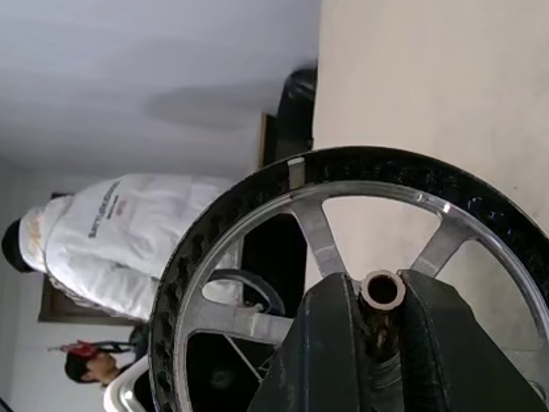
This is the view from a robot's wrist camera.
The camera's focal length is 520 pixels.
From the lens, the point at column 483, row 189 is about 104 mm away.
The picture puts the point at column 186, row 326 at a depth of 117 mm.
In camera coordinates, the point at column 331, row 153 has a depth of 110 mm.
